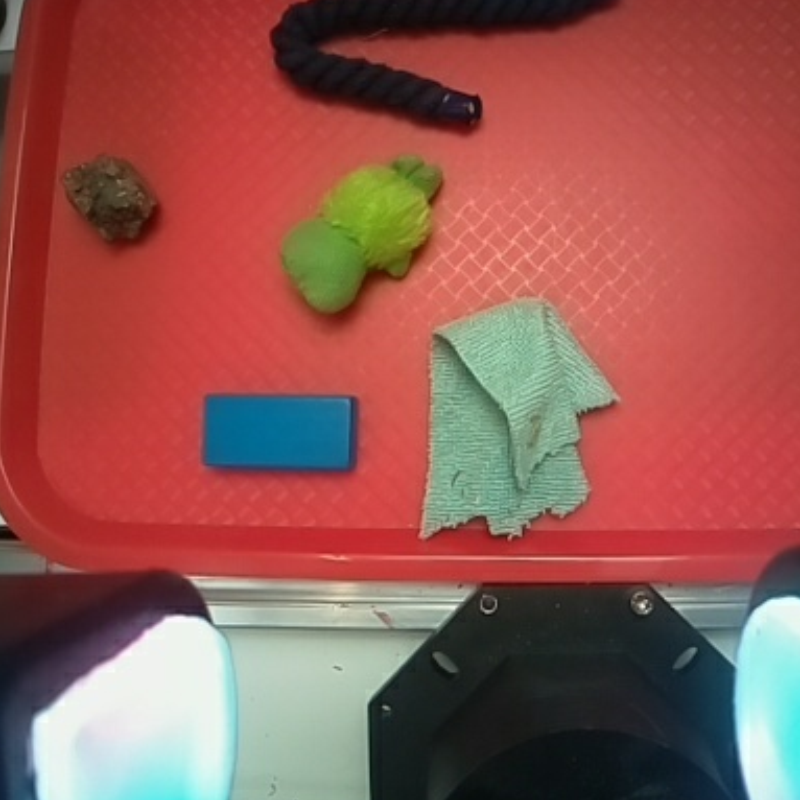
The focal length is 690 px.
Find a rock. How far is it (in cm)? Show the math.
Location: (107, 195)
Edge pixels: (79, 164), (144, 229)
Size in pixels = √((144 - 79)² + (229 - 164)²) = 92 px
Real size ≈ 3.7 cm
Distance from the camera = focal length × real size / size in pixels = 690 × 3.7 / 92 = 27.8 cm
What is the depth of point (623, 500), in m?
0.287
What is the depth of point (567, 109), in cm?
30.3
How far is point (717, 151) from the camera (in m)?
0.300
